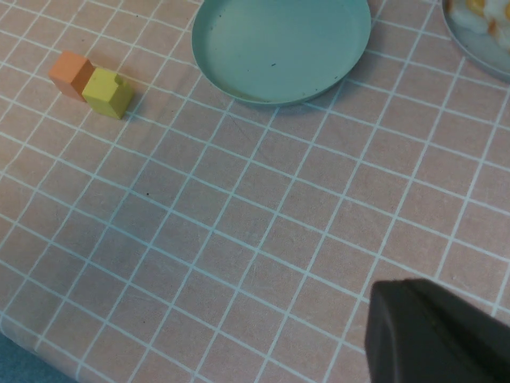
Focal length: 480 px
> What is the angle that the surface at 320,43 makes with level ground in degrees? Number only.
1
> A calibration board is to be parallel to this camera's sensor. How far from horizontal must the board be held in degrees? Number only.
24
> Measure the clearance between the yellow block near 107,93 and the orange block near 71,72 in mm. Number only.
13
